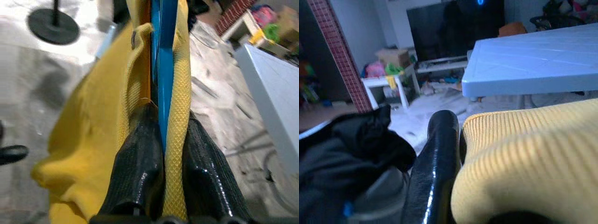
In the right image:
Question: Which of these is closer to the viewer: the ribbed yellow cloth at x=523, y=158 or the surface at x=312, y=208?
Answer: the ribbed yellow cloth at x=523, y=158

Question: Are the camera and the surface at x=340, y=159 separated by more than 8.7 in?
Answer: yep

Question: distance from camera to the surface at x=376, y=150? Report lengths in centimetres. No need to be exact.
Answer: about 47 cm

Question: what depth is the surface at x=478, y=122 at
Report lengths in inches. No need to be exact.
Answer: about 3 in

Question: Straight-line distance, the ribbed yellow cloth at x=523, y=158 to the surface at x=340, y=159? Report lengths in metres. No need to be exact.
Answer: about 0.48 m

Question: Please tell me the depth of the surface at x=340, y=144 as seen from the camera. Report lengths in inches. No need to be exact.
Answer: about 19 in

